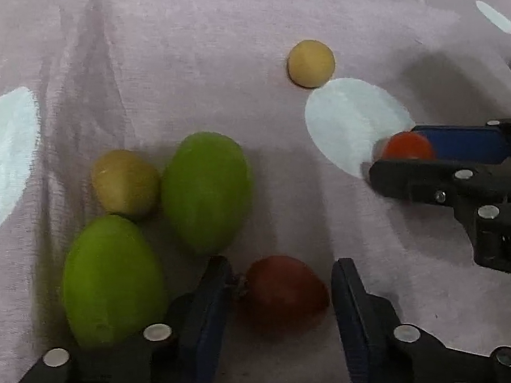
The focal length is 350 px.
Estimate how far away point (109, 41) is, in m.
0.152
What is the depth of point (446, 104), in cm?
20.2
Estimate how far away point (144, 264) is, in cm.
9.6
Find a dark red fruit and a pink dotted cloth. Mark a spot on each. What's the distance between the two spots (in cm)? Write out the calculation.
Dark red fruit: at (284, 295), depth ≈ 10.5 cm
Pink dotted cloth: at (227, 29), depth ≈ 18.2 cm
Offset in the image plane ≈ 12.4 cm
Depth offset = 18.2 - 10.5 = 7.7 cm
Total distance = sqrt(offset in the image plane^2 + depth offset^2) = sqrt(12.4^2 + 7.7^2) = 14.6 cm
